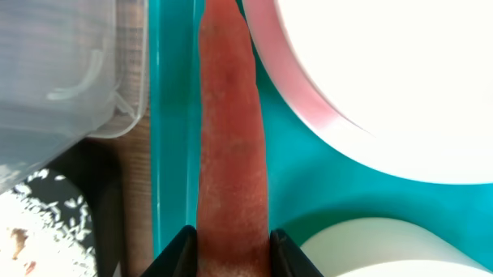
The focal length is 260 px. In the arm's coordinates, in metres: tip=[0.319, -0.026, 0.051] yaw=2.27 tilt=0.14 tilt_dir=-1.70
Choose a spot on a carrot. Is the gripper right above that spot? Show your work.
Carrot: pixel (232, 203)
Where the gripper would land: (231, 239)
Gap right in the picture ~ 0.001 m
Gap up in the picture ~ 0.019 m
Picture right, in the arm's axes = (cos(yaw), sin(yaw)) = (cos(2.27), sin(2.27)) = (-0.644, 0.765)
Picture up, in the arm's axes = (-sin(yaw), cos(yaw)) = (-0.765, -0.644)
Move = gap right * picture right + gap up * picture up = 0.001 * (-0.644, 0.765) + 0.019 * (-0.765, -0.644) = (-0.015, -0.011) m
Goal = tip + move = (0.319, -0.026) + (-0.015, -0.011) = (0.304, -0.037) m
Length of the move = sqrt((-0.015)**2 + (-0.011)**2) = 0.019 m
Lined up (within 0.02 m)? 0.019 < 0.02, so yes
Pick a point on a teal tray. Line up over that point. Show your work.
Teal tray: pixel (327, 190)
Where the gripper would land: (231, 239)
Gap right in the picture ~ 0.048 m
Gap up in the picture ~ -0.009 m, ignoring height (the point only appears above the landing spot because of the viewpoint)
Picture right, in the arm's axes = (cos(yaw), sin(yaw)) = (cos(2.27), sin(2.27)) = (-0.644, 0.765)
Picture up, in the arm's axes = (-sin(yaw), cos(yaw)) = (-0.765, -0.644)
Move = gap right * picture right + gap up * picture up = 0.048 * (-0.644, 0.765) + (-0.009) * (-0.765, -0.644) = (-0.024, 0.043) m
Goal = tip + move = (0.319, -0.026) + (-0.024, 0.043) = (0.295, 0.017) m
Length of the move = sqrt((-0.024)**2 + 0.043**2) = 0.049 m
Lined up before the move (within 0.02 m)? 0.049 >= 0.02, so no
